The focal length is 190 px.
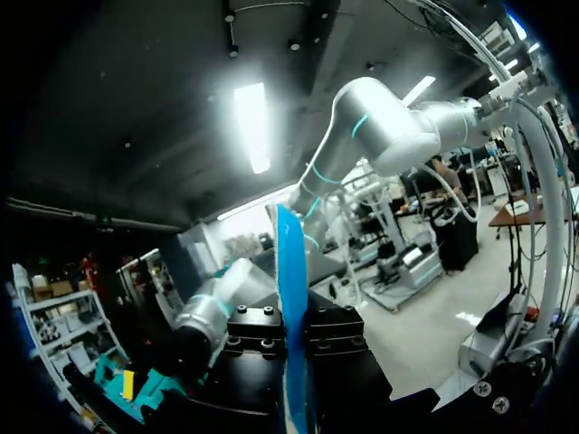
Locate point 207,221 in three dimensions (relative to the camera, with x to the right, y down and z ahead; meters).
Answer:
(-2.533, -0.031, 5.199)

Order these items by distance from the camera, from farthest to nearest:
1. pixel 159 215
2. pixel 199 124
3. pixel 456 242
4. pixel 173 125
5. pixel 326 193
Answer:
pixel 159 215
pixel 199 124
pixel 173 125
pixel 456 242
pixel 326 193

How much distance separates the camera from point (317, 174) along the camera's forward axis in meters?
0.460

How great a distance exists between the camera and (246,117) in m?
2.147

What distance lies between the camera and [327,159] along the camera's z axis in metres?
0.404

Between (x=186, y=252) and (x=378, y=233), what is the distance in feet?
10.469

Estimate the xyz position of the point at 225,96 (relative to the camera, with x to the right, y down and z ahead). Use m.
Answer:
(-0.995, -1.826, 2.207)

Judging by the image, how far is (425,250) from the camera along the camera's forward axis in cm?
167.3

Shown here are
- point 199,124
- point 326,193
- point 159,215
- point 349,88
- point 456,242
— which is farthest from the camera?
point 159,215

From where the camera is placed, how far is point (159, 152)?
102.14 inches

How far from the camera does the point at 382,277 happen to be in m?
2.050

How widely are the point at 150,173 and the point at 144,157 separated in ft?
1.723

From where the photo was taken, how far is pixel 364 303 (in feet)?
6.249

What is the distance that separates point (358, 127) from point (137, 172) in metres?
3.994

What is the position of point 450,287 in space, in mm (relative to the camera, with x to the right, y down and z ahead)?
(1441, 598, 1244)

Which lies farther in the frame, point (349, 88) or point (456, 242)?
point (456, 242)

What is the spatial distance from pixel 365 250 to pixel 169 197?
4.646 metres

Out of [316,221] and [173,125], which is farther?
[173,125]

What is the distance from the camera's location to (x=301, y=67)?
2.098 meters

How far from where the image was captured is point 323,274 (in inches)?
50.47

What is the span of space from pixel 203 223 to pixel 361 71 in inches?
214.95

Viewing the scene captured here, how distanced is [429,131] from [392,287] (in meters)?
1.954

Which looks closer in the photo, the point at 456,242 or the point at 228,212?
the point at 456,242
